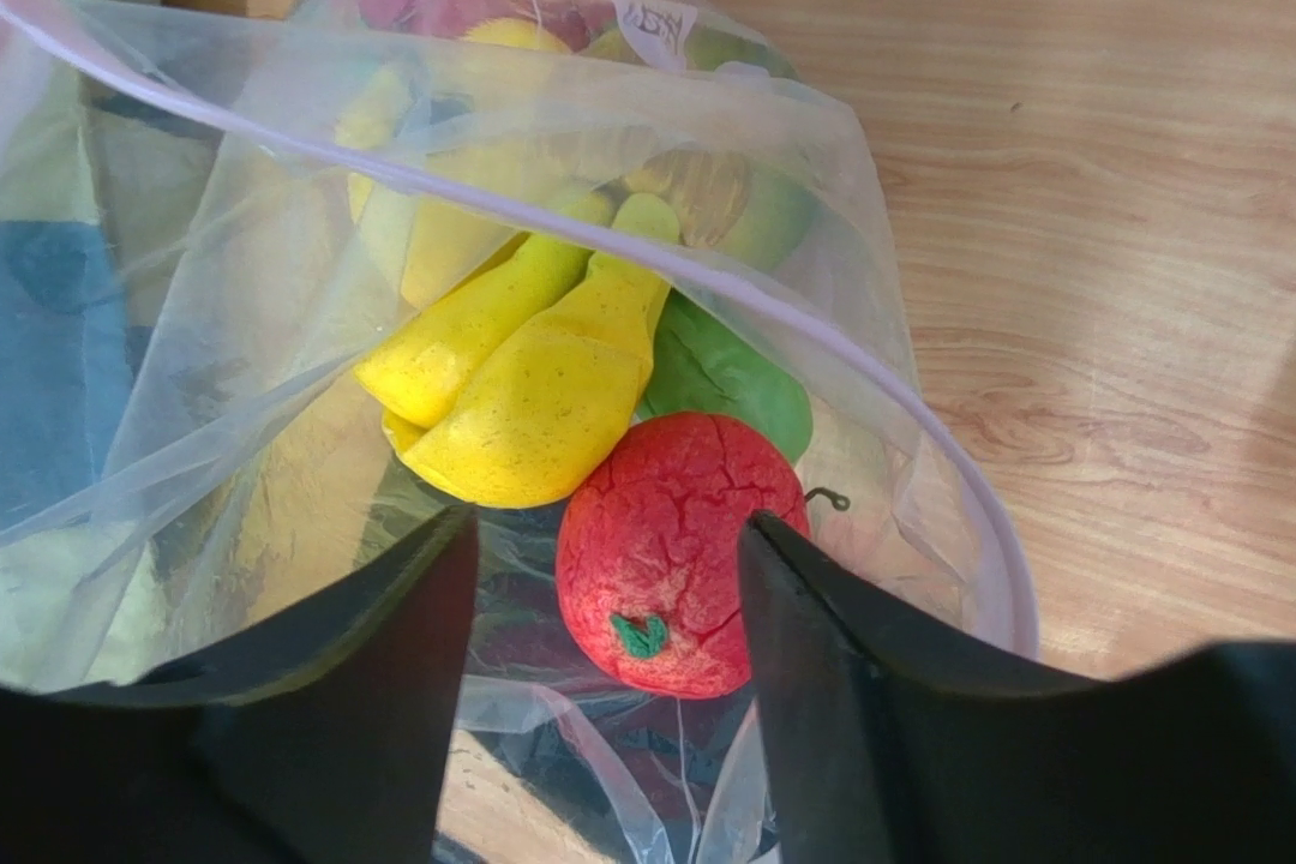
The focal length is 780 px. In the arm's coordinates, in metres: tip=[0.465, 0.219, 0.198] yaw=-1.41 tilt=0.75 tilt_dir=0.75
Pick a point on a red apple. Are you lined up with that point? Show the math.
Red apple: at (669, 549)
Going straight down, the gripper lands at: (713, 436)
Offset right in the image ≈ -0.003 m
Offset up in the image ≈ -0.024 m
Image right, in the arm's axes = (cos(yaw), sin(yaw)) = (cos(-1.41), sin(-1.41)) = (0.160, -0.987)
Image up, in the arm's axes = (-sin(yaw), cos(yaw)) = (0.987, 0.160)
Move = offset right · image right + offset up · image up = -0.003 · (0.160, -0.987) + (-0.024) · (0.987, 0.160) = (-0.024, -0.001) m
Goal = tip + move = (0.465, 0.219) + (-0.024, -0.001) = (0.441, 0.218) m
Distance to move = √((-0.024)² + (-0.001)²) = 0.024 m
Lined up (within 0.02 m)? 0.024 ≥ 0.02, so no
